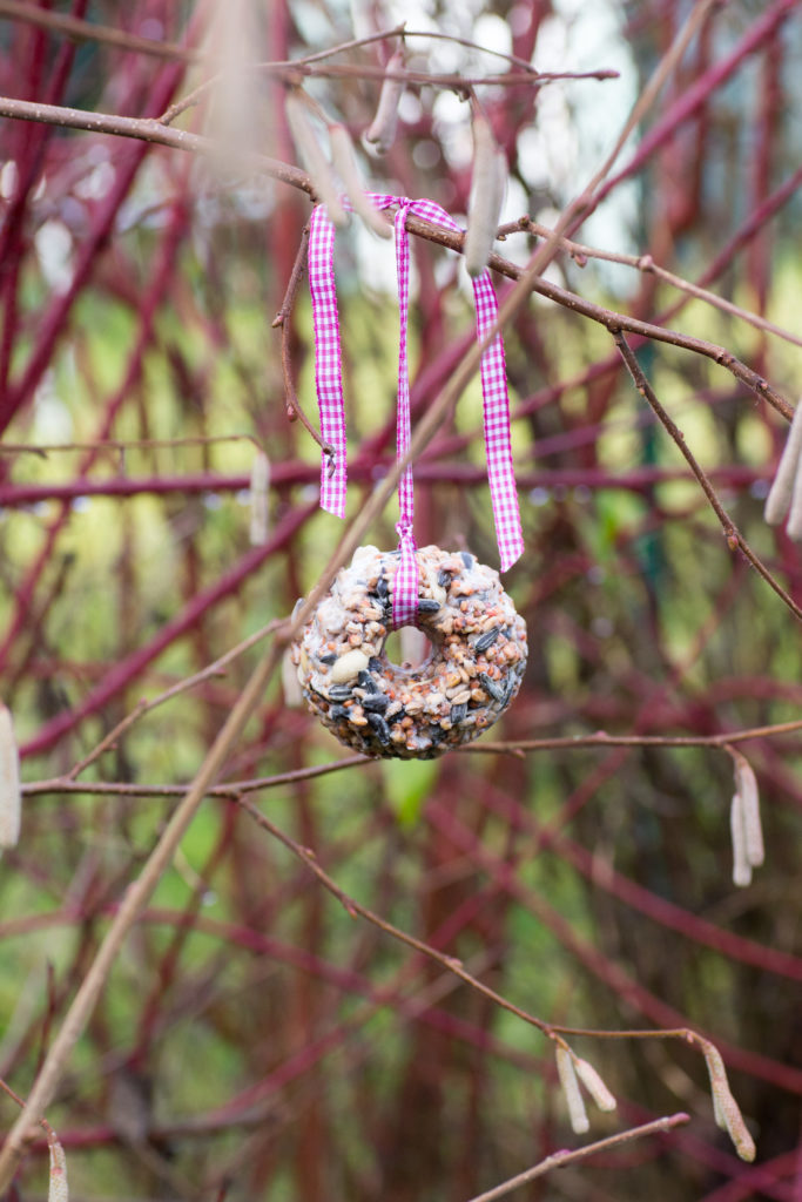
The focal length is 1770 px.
the thin branch at (169, 695) span: 3.5 inches
